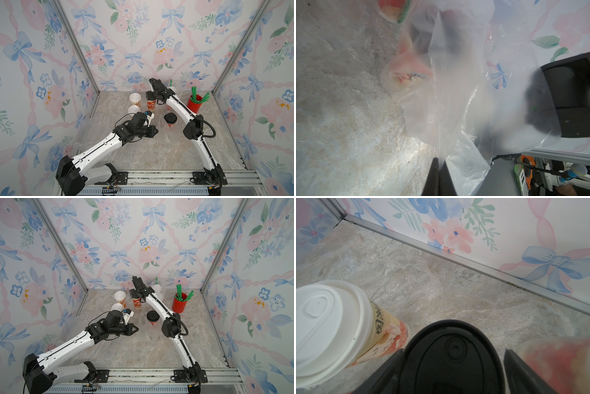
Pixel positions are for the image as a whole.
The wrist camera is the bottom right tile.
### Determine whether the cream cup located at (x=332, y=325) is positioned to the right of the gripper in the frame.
nope

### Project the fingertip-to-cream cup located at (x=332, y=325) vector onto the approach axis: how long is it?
0.5 inches

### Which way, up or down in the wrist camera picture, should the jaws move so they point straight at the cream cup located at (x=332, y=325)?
up

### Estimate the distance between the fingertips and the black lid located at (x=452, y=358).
0.3 inches

